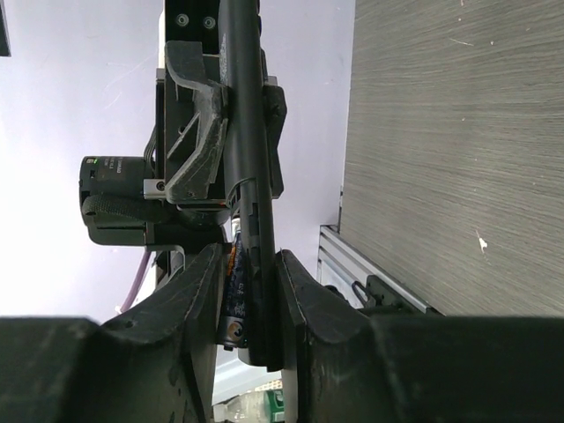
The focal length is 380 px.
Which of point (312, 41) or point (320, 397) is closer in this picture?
point (320, 397)

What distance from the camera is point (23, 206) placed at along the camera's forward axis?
2.048ft

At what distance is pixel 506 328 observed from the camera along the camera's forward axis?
0.035 metres

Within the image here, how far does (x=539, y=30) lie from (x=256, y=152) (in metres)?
0.312

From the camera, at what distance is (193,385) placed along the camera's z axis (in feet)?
0.263

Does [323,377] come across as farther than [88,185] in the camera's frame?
No

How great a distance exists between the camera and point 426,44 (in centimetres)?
45.0

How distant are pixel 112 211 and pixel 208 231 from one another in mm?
81

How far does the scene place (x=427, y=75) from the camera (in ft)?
1.479

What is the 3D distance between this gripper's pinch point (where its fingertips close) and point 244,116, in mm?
53

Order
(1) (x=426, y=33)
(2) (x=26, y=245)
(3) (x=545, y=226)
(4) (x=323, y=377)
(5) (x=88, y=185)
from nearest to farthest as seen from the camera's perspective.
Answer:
(4) (x=323, y=377), (5) (x=88, y=185), (3) (x=545, y=226), (1) (x=426, y=33), (2) (x=26, y=245)

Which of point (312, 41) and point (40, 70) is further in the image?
point (312, 41)

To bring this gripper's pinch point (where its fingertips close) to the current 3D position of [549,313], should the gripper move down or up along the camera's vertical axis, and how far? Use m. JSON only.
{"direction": "down", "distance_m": 0.066}

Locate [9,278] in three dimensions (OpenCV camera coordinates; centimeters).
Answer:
(-49.1, 12.0, 64.9)

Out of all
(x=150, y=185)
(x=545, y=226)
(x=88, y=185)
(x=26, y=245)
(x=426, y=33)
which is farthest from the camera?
(x=26, y=245)

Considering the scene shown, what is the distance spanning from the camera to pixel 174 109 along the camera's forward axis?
0.711ft

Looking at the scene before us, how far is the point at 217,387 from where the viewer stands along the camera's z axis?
1.457 ft

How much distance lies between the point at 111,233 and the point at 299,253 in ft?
1.751

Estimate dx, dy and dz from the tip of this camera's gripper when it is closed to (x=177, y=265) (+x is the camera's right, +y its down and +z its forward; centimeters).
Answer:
(-7.8, 3.0, 17.9)

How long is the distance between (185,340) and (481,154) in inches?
15.11

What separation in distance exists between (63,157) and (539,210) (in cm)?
65.7

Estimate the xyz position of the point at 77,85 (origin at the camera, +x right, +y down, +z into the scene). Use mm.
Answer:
(-332, -205, 593)

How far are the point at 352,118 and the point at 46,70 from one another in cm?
49.7

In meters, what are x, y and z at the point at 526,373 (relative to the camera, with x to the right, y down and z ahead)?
(0.020, 0.013, 0.033)

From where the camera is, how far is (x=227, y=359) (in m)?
0.452

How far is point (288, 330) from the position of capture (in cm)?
9.6

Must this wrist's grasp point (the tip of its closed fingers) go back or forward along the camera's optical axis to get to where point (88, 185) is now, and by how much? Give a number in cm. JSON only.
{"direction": "forward", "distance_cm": 12.3}
